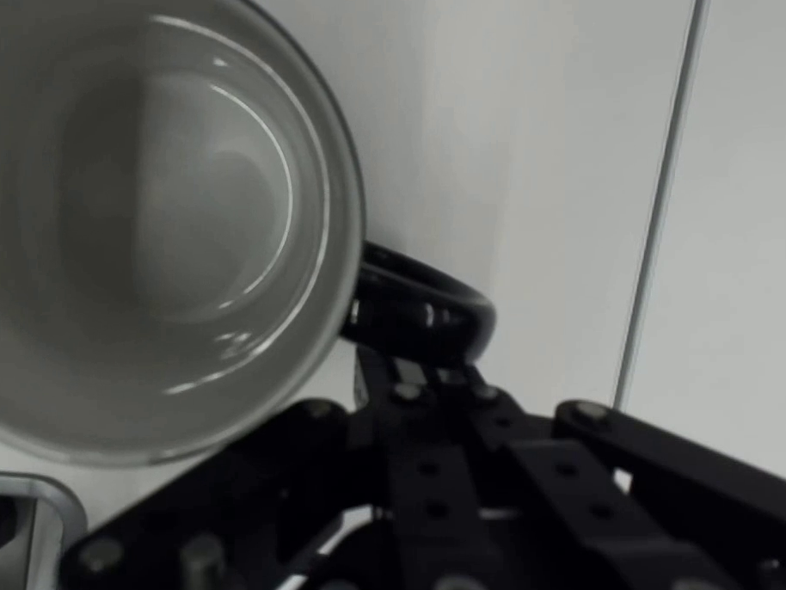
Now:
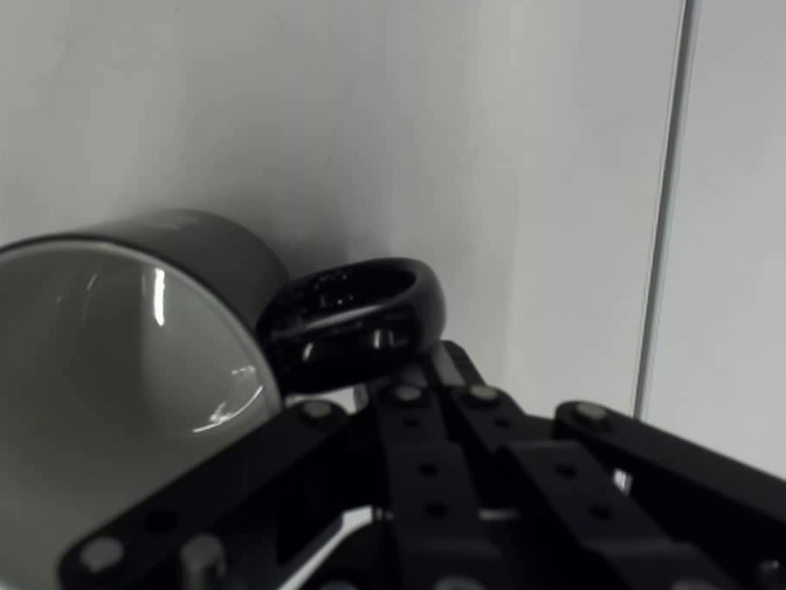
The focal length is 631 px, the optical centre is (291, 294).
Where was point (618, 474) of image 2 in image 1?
on the gripper
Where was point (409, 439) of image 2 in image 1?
on the gripper
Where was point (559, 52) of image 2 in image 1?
out of view
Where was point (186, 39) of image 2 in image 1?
out of view
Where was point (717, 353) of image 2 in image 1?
[747, 165]
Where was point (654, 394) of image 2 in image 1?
[679, 209]
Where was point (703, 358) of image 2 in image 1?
[732, 170]
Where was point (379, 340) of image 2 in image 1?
moved
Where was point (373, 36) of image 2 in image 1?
out of view
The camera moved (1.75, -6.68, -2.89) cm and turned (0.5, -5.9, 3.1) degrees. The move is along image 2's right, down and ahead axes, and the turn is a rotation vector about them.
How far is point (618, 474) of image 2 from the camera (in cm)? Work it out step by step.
Same point in image 1: it moves with the camera, so can't triangulate
Depth by eye ≈ 11.5 cm
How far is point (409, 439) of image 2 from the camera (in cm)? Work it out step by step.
Same point in image 1: it moves with the camera, so can't triangulate
Depth by eye ≈ 11.0 cm
